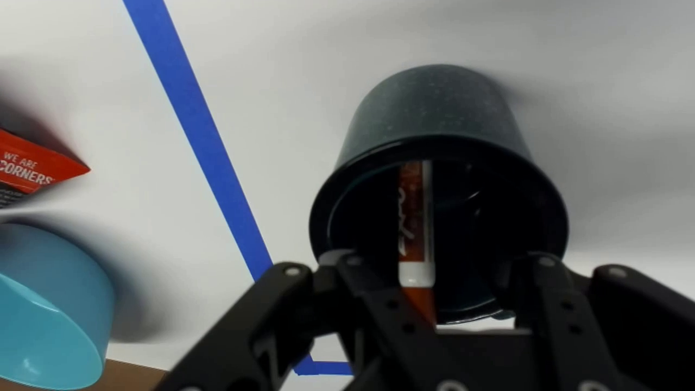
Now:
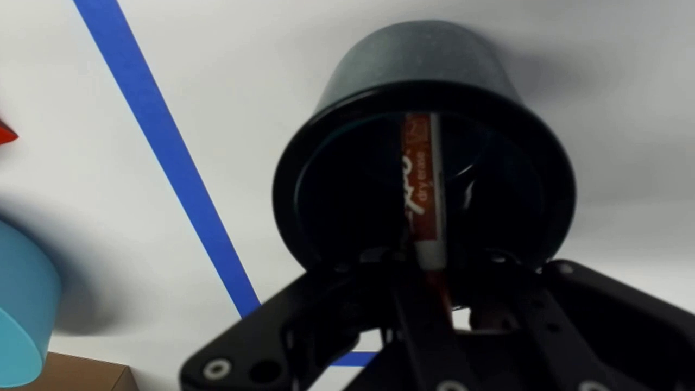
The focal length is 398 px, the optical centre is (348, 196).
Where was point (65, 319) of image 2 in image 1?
[118, 328]
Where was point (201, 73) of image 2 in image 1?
[255, 120]
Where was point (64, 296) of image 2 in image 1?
[115, 307]
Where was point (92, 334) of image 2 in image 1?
[137, 341]
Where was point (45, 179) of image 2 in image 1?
[109, 205]
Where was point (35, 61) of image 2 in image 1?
[111, 108]
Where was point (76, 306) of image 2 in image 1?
[126, 316]
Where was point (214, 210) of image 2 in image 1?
[258, 234]
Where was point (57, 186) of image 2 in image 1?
[119, 212]
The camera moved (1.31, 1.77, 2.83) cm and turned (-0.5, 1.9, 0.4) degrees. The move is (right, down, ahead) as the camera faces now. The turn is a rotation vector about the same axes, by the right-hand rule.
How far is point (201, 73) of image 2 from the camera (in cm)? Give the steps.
Match in image 1: (255, 120)
Lens distortion: small
Without the rotation = (255, 120) rotated by (0.5, -1.9, -0.4) degrees = (240, 116)
Parallax in y = 116 - 73 = 43 px
Pixels from centre = 116 - 196 = -80 px
Depth = (focal length · move down - pixels from centre · move ahead) / parallax = (398 · 1.77 - (-80) · 2.83) / 43 = (704.46 - (-226.4)) / 43 = 930.86 / 43 = 21.6 cm
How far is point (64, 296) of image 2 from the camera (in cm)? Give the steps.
Match in image 1: (115, 307)
Lens distortion: small
Without the rotation = (115, 307) rotated by (0.5, -1.9, -0.4) degrees = (98, 307)
Parallax in x = 98 - 64 = 34 px
Pixels from centre = 98 - 348 = -250 px
Depth = (focal length · move right - pixels from centre · move ahead) / parallax = (398 · 1.31 - (-250) · 2.83) / 34 = (521.38 - (-707.5)) / 34 = 1228.88 / 34 = 36.1 cm
